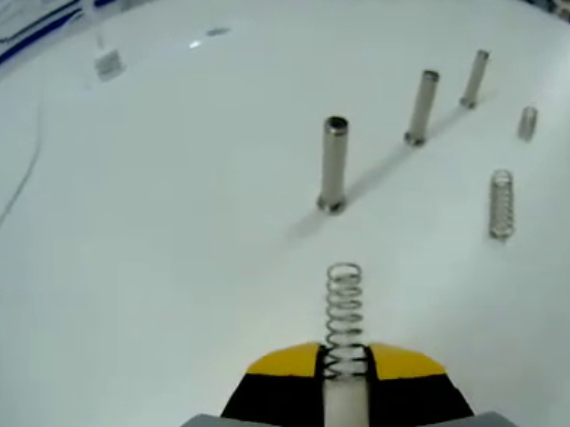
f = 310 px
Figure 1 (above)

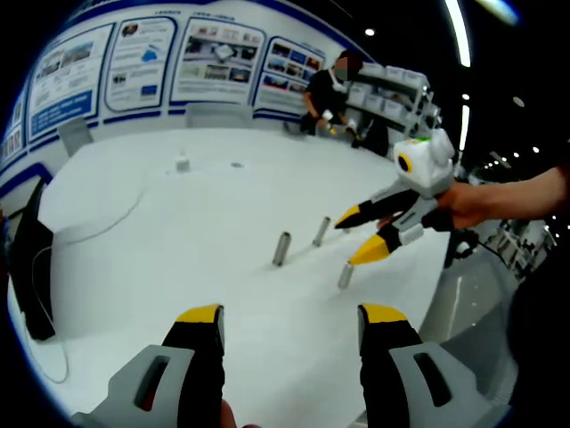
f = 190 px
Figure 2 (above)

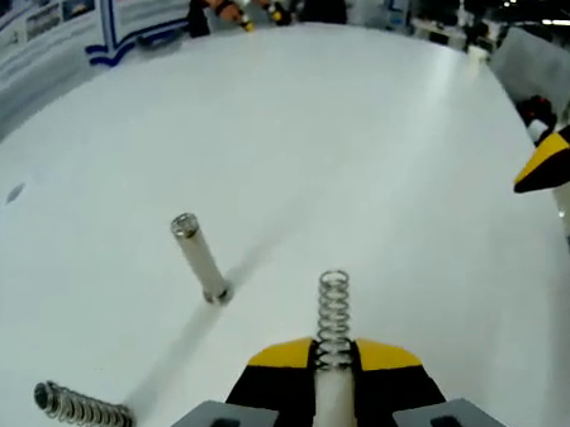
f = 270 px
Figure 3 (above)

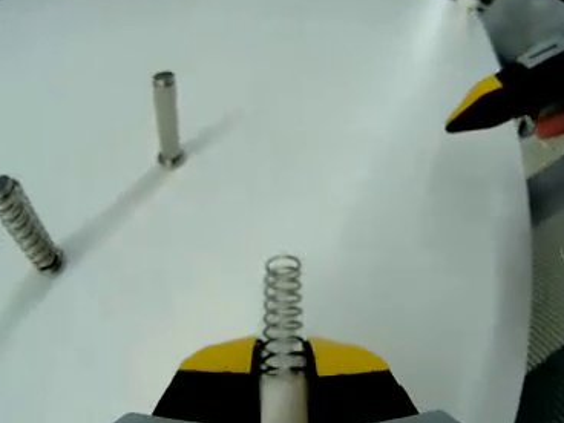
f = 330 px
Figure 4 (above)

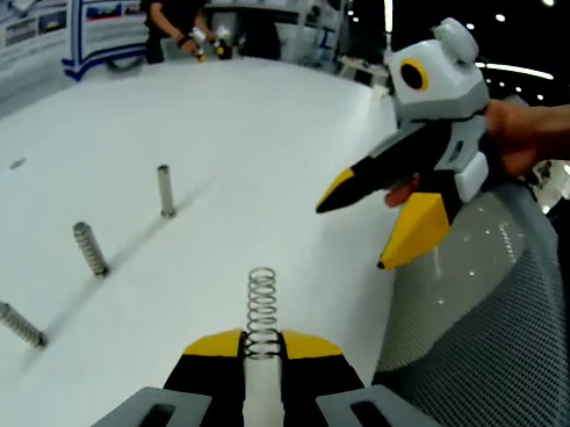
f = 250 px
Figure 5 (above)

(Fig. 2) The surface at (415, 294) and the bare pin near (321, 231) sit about 22 cm from each other.
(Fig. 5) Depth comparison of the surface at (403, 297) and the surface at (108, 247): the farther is the surface at (403, 297).
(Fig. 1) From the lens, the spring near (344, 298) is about 14 cm away.
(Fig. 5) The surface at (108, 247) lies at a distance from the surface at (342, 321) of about 22 cm.
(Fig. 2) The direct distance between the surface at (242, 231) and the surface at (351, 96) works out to 296 cm.
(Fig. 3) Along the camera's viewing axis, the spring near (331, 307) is 13 cm out.
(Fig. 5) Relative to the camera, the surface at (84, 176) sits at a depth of 25 cm.
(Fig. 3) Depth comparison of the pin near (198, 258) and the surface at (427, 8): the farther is the surface at (427, 8).
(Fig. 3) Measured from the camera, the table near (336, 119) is 28 cm away.
